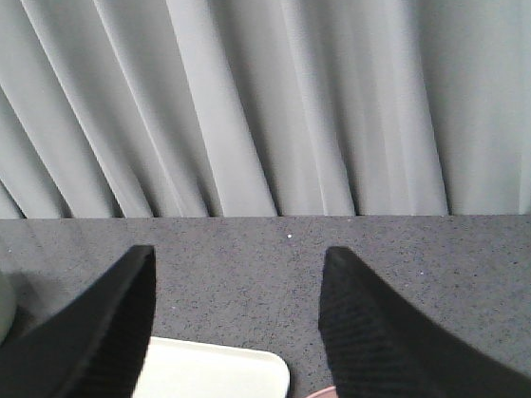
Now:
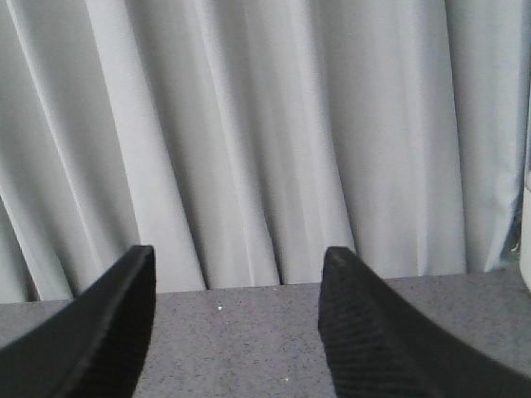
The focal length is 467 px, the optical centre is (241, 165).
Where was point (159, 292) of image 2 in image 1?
[229, 216]
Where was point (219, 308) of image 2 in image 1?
[289, 236]
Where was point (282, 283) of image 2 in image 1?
[358, 213]
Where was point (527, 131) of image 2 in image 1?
out of view
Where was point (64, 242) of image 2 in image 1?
[141, 165]
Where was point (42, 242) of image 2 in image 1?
[121, 165]
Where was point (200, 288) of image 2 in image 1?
[271, 214]
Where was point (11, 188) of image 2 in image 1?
[87, 113]
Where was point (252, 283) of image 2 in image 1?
[325, 211]
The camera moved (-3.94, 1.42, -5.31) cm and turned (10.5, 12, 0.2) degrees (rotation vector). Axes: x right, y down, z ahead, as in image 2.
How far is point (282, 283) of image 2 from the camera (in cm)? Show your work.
In image 1: (358, 213)
Lens distortion: small
With the camera's turn undone = (358, 213) rotated by (-10.5, -12, -0.2) degrees = (260, 299)
Disparity in x = 260 - 282 = -22 px
Pixels from centre = 260 - 241 = 19 px
Depth = (focal length * move right - pixels from centre * move ahead) / disparity = (467 * (-3.94) - 19 * (-5.31)) / (-22) = (-1839.98 - (-100.89)) / (-22) = -1739.09 / (-22) = 79.0 cm
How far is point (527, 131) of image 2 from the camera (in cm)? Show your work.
In image 1: out of view, so can't triangulate
Estimated depth: about 60.9 cm
